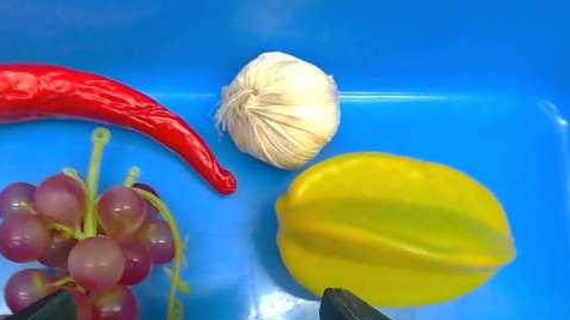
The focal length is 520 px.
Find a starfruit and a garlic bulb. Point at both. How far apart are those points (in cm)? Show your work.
Starfruit: at (393, 225), depth ≈ 18.9 cm
Garlic bulb: at (276, 115), depth ≈ 19.8 cm
Offset in the image plane ≈ 5.9 cm
Depth offset = 19.8 - 18.9 = 0.9 cm
Straight-line distance = sqrt(offset in the image plane^2 + depth offset^2) = sqrt(5.9^2 + 0.9^2) = 6.0 cm
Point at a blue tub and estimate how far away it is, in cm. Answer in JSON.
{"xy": [523, 58], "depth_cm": 23.1}
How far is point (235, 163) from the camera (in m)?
0.231
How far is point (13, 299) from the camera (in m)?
0.183
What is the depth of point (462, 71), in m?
0.238
